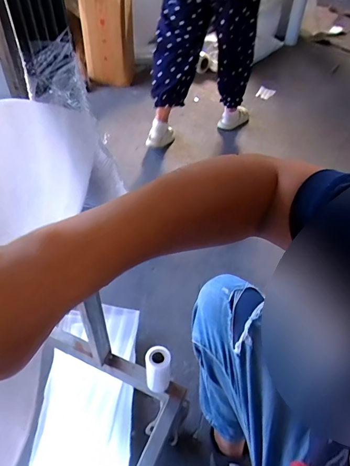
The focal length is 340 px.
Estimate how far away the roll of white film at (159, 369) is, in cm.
67.8
